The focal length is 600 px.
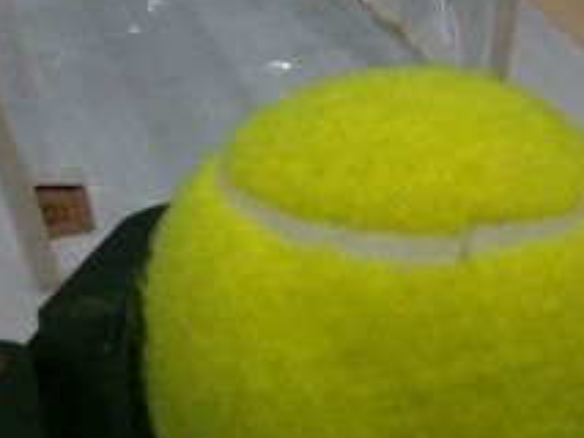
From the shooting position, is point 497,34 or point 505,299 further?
point 497,34

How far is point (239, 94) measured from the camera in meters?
0.344

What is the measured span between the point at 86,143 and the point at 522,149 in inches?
11.36

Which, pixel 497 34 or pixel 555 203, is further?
pixel 497 34

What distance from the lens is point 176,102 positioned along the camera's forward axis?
1.109ft

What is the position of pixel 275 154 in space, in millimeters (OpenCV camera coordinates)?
(-2, -7, 65)

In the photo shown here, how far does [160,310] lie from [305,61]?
0.315m

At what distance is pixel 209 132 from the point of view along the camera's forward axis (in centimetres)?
32.4

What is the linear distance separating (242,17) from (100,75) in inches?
3.93

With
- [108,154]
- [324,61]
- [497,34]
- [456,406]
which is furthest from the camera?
[324,61]

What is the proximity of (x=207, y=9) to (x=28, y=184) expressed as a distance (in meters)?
0.217

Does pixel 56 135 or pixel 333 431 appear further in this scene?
pixel 56 135

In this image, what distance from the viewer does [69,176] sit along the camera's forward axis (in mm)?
303

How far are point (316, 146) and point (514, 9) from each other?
25.8 cm

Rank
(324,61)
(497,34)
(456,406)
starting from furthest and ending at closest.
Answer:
1. (324,61)
2. (497,34)
3. (456,406)

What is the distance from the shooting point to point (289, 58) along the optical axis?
0.364 m

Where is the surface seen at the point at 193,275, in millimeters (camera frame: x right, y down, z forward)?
(-10, 6, 63)

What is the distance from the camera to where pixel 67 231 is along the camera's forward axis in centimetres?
24.4

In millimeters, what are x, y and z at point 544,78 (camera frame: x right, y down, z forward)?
(159, -89, 361)

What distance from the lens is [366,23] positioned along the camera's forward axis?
0.389 m

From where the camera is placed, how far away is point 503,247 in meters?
0.055

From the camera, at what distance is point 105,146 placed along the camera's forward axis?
31.6 centimetres
